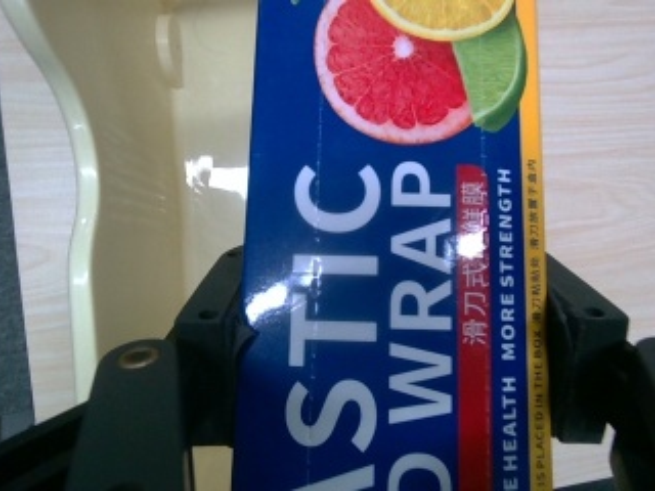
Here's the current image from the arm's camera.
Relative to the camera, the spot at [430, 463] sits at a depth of 0.07 m.
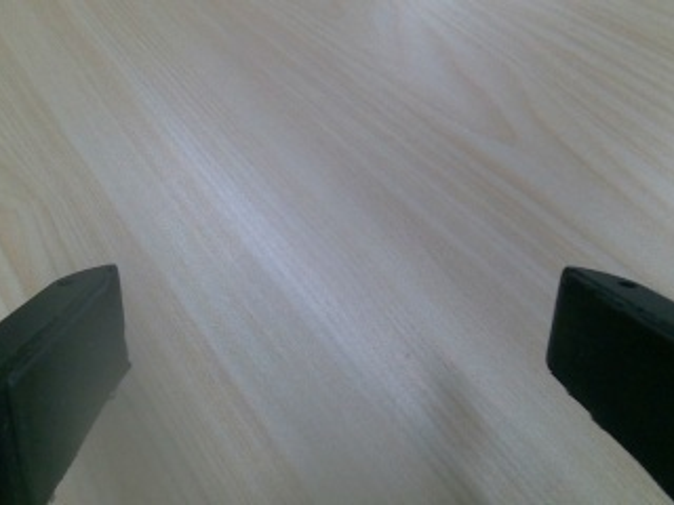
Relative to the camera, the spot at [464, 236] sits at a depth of 0.16 m.
